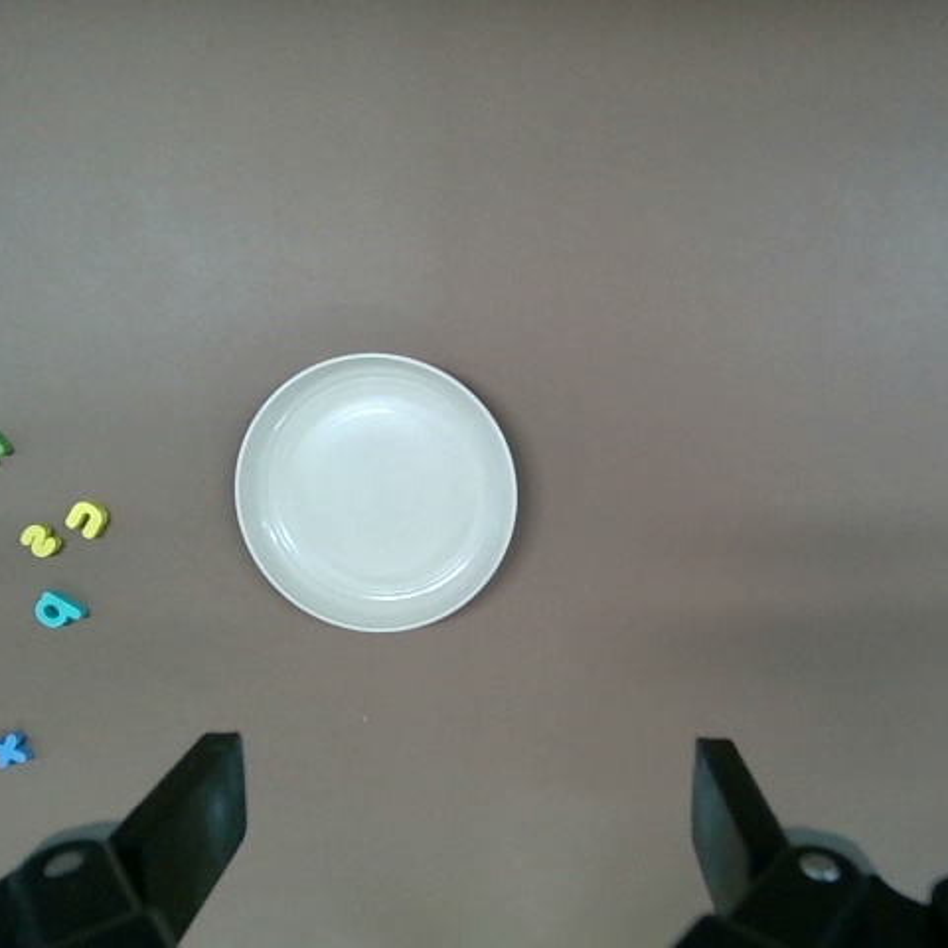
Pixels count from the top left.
Give me the fingertip distance to the plate at pixel (x=374, y=465). I need it in cm. Digits only. Answer: 40.7
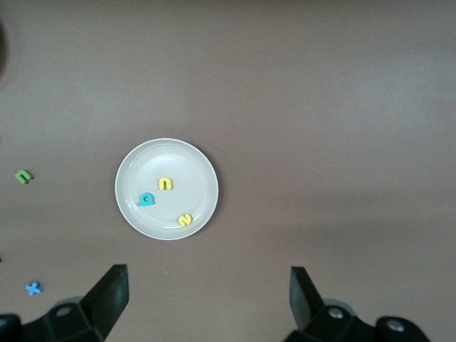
Give me the fingertip distance to the plate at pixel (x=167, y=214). I need it in cm. Digits only. Answer: 40.8
